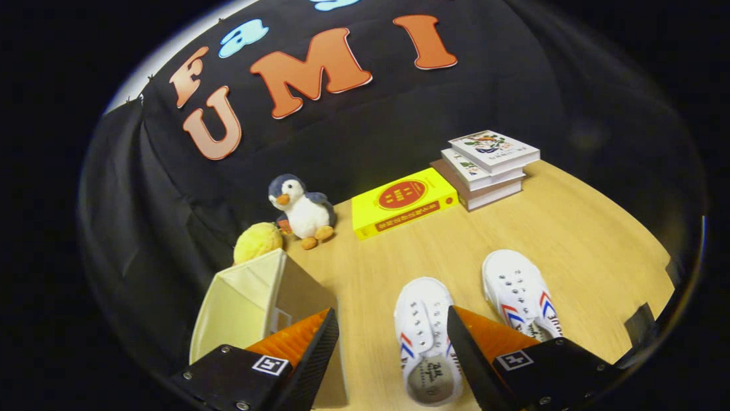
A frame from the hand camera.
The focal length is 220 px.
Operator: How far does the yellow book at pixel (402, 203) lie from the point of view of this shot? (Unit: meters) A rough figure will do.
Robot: 0.54
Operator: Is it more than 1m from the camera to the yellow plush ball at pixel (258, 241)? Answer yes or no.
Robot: No.
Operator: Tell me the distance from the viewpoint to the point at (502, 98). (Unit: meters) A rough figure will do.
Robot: 0.61
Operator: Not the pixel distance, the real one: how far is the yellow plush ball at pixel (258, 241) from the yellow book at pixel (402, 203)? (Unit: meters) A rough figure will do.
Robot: 0.42
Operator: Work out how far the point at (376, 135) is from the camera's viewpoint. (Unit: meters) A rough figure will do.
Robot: 0.74
